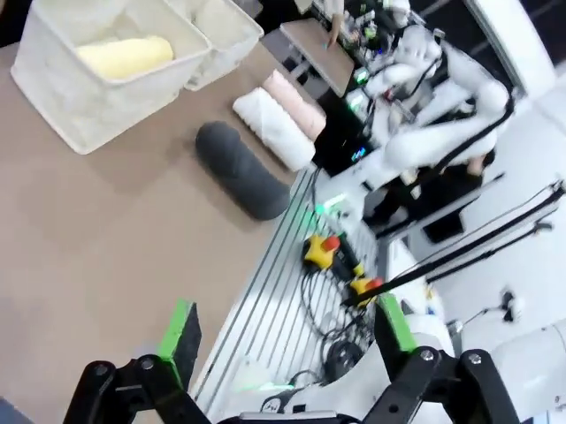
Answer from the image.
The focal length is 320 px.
Does the grey towel @ 239,172 measure wider than 8 in?
1. No 2. Yes
1
Image-space vertical direction needed to move the grey towel @ 239,172 onto the yellow towel @ 124,57: up or down?
1. down 2. up
2
If the robot picked up the yellow towel @ 124,57, would it need to carry it left or right to reach the grey towel @ 239,172?
1. right 2. left
1
